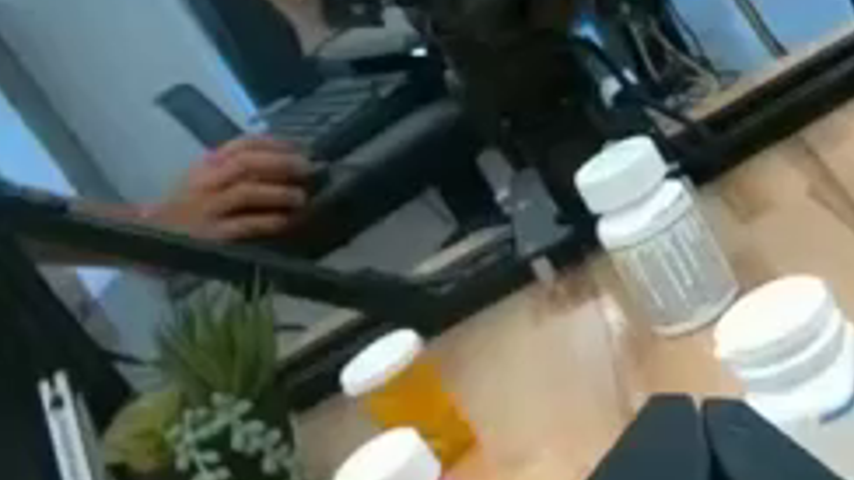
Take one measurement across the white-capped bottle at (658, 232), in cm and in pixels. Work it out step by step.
True span: about 5.1 cm
Edge pixels: (610, 258), (700, 211)
Span in the image = sqrt((700 - 610)^2 + (258 - 211)^2) = 102 px
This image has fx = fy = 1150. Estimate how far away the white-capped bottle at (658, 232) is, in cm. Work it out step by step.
Depth = focal length * true span / span in the image = 1150 * 5.1 / 102 = 57.5 cm
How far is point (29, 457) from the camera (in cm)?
84.4
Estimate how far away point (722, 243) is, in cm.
64.6
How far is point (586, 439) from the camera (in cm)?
53.0
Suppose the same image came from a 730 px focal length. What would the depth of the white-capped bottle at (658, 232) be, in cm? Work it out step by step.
Depth = focal length * true span / span in the image = 730 * 5.1 / 102 = 36.5 cm
